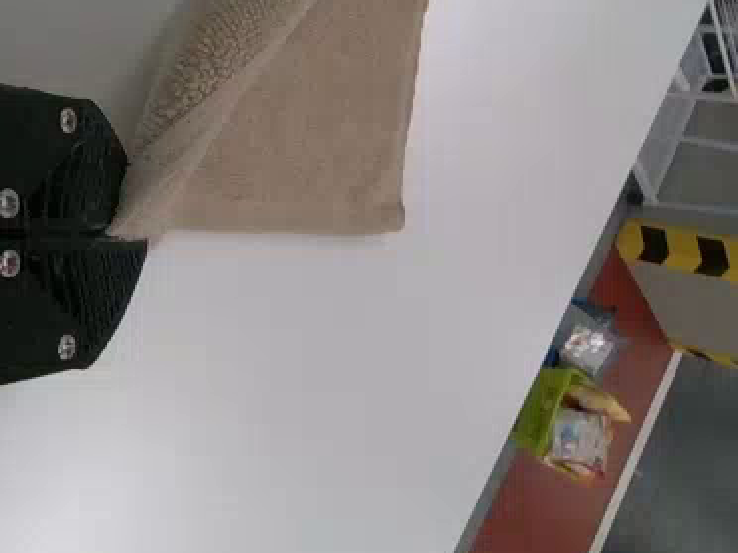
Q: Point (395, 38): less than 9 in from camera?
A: no
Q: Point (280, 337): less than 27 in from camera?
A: yes
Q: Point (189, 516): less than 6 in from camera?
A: no
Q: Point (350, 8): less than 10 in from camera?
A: no
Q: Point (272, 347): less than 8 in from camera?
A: no
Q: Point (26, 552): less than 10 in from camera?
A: no
